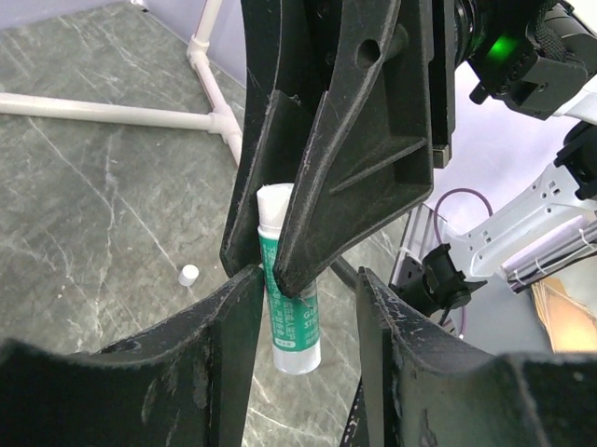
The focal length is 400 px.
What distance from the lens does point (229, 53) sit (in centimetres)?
85.4

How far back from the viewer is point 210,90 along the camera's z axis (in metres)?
0.725

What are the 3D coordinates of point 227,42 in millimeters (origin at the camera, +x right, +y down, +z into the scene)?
(-146, -375, 842)

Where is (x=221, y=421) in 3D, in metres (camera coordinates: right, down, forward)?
(-0.016, 0.042, 0.087)

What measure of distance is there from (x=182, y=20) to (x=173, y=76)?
0.619ft

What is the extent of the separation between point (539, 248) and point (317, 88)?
84.9 centimetres

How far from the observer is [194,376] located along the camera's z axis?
0.070 m

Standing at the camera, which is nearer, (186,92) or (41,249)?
(41,249)

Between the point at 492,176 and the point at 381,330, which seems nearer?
the point at 381,330

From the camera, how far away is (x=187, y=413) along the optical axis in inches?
2.60

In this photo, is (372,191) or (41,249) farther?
(41,249)

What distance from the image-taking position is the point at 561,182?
0.435 m

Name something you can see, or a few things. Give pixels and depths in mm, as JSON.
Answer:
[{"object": "glue stick", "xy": [290, 326], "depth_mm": 143}]

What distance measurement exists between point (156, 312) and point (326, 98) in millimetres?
413

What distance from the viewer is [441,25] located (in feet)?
0.474

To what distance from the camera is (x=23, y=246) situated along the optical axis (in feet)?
1.483

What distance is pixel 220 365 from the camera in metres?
0.086

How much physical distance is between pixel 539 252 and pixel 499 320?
0.183 metres
